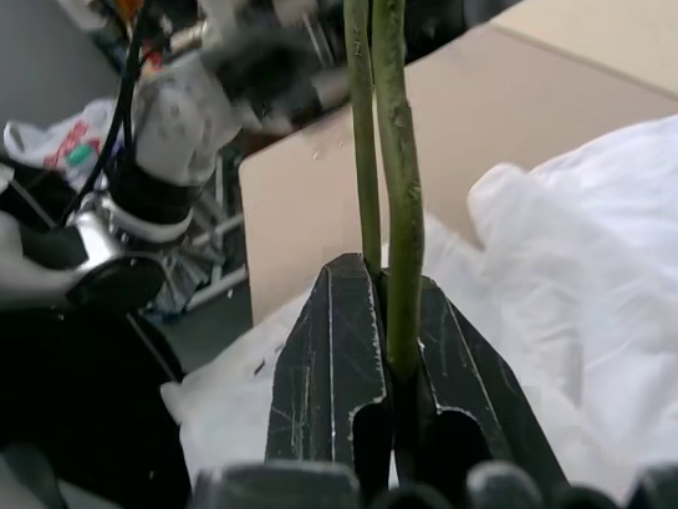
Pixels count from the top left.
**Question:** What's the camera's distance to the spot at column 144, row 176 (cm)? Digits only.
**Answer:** 31

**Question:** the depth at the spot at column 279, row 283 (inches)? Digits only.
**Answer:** 17

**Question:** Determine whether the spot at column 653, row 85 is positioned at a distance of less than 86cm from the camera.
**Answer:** yes

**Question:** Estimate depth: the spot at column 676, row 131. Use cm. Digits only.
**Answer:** 32

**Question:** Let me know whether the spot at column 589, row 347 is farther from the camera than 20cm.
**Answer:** yes

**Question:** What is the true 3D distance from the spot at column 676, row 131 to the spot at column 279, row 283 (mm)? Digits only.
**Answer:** 319

